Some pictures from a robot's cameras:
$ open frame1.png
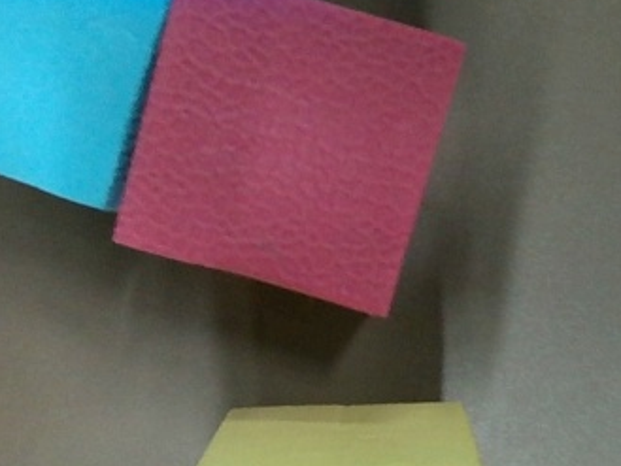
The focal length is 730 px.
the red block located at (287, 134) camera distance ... 15 centimeters
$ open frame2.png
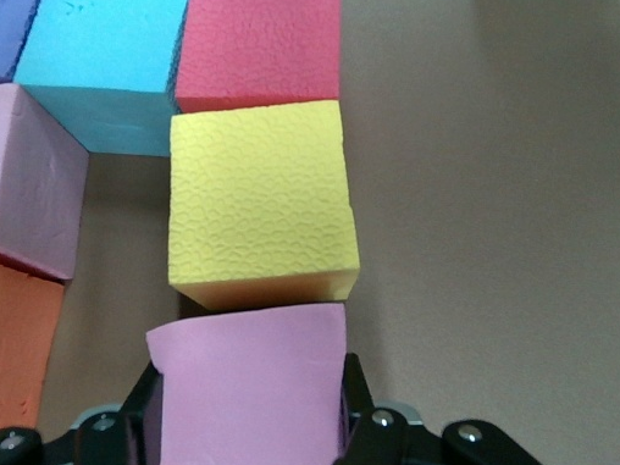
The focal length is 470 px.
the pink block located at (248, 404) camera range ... 13 centimeters
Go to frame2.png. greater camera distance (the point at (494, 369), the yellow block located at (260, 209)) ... the point at (494, 369)
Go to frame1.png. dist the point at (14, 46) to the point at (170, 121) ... 3 centimeters
